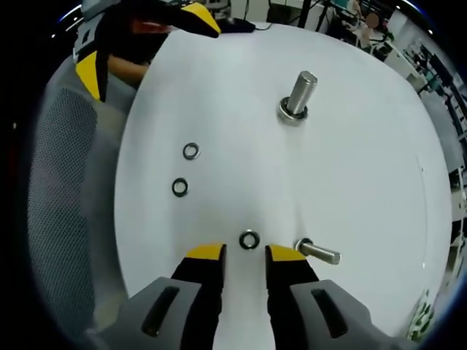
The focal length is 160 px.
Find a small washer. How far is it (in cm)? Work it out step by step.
Location: (249, 233)
Opposite edges: (239, 239), (259, 239)
Size in pixels = 259 - 239 = 20 px
Actual size ≈ 1.8 cm
Depth = focal length * actual size / size in pixels = 160 * 1.8 / 20 = 14.4 cm
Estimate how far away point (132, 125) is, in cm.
16.9
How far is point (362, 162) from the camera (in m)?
0.156
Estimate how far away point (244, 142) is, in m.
0.160
